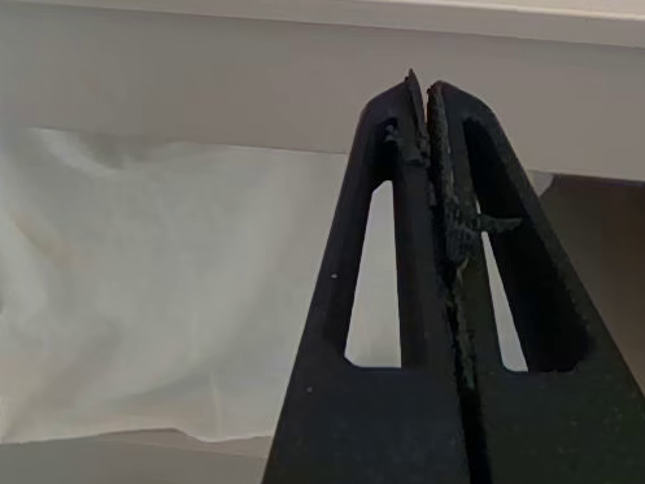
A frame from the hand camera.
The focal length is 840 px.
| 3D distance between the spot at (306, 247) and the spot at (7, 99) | 26 centimetres |
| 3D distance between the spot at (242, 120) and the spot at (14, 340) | 43 centimetres |
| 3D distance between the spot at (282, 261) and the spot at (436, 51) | 31 centimetres |
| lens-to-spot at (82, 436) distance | 74 centimetres |
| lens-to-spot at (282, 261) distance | 63 centimetres |
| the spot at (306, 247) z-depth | 62 centimetres |
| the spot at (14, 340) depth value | 74 centimetres |
